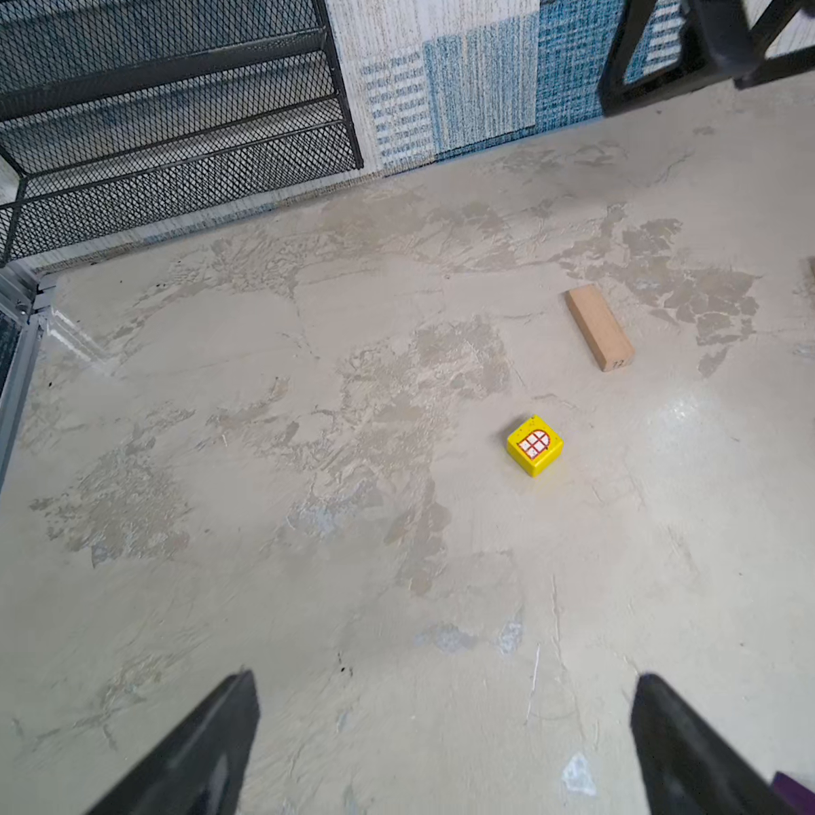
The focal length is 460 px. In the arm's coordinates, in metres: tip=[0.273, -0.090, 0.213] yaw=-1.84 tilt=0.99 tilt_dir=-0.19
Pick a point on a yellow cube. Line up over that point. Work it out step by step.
Yellow cube: pixel (535, 445)
Going straight down, the gripper lands at: (481, 667)
Offset right in the image ≈ 0.044 m
Offset up in the image ≈ 0.126 m
Image right, in the arm's axes = (cos(yaw), sin(yaw)) = (cos(-1.84), sin(-1.84)) = (-0.266, -0.964)
Image up, in the arm's axes = (-sin(yaw), cos(yaw)) = (0.964, -0.266)
Move = offset right × image right + offset up × image up = 0.044 × (-0.266, -0.964) + 0.126 × (0.964, -0.266) = (0.110, -0.076) m
New position = tip + move = (0.273, -0.090) + (0.110, -0.076) = (0.383, -0.166) m
Length of the move = √(0.110² + (-0.076)²) = 0.134 m
Lined up to begin with (within 0.02 m)? 0.134 ≥ 0.02, so no
